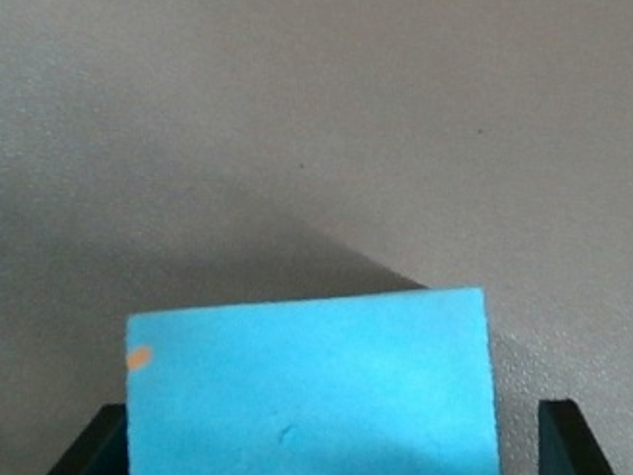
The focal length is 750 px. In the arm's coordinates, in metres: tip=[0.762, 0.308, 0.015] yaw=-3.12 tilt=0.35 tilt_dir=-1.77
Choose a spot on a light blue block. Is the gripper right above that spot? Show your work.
Light blue block: at (315, 437)
Where the gripper would land: (341, 417)
Error right in the picture ≈ -0.005 m
Error up in the picture ≈ 0.002 m
Picture right, in the arm's axes = (cos(yaw), sin(yaw)) = (cos(-3.12), sin(-3.12)) = (-1.000, -0.022)
Picture up, in the arm's axes = (-sin(yaw), cos(yaw)) = (0.022, -1.000)
Move = error right × picture right + error up × picture up = -0.005 × (-1.000, -0.022) + 0.002 × (0.022, -1.000) = (0.005, -0.002) m
Goal = tip + move = (0.762, 0.308) + (0.005, -0.002) = (0.767, 0.306) m
Distance to move = √(0.005² + (-0.002)²) = 0.005 m
Lined up (within 0.02 m)? 0.005 < 0.02, so yes
